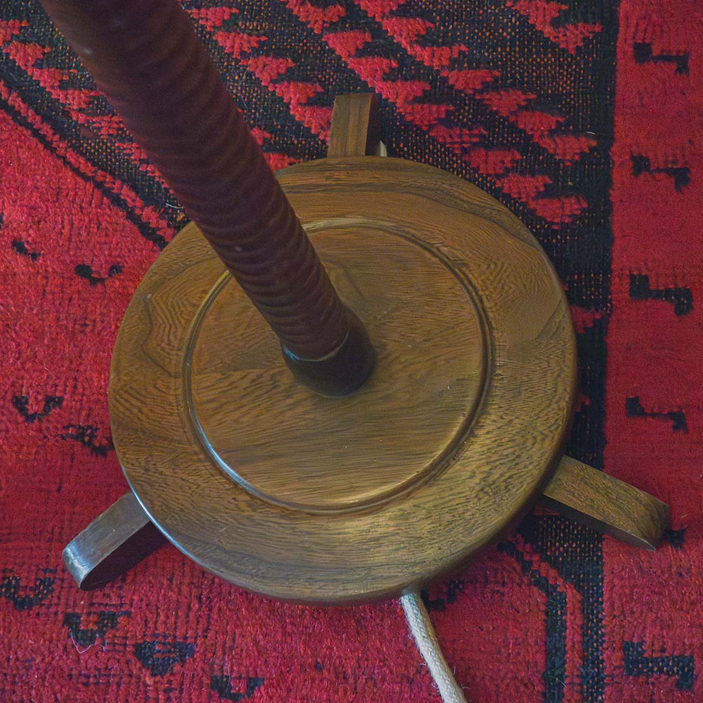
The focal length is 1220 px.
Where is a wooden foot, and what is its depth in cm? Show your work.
Pixel: (606, 504)
Edges: (551, 480), (665, 529)
Apparent span = √((665 − 551)² + (529 − 480)²) = 124 px
Real span ≈ 6.8 cm
Distance = focal length × real span / apparent span = 1220 × 6.8 / 124 = 66.9 cm
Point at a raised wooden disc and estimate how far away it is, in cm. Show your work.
Pixel: (362, 446)
Edges: (145, 509), (556, 277)
Apparent span = √((556 − 145)² + (509 − 277)²) = 472 px
Real span ≈ 26.1 cm
Distance = focal length × real span / apparent span = 1220 × 26.1 / 472 = 67.5 cm
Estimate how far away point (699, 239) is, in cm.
76.5
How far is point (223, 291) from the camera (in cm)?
70.7
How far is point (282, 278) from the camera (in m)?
0.56
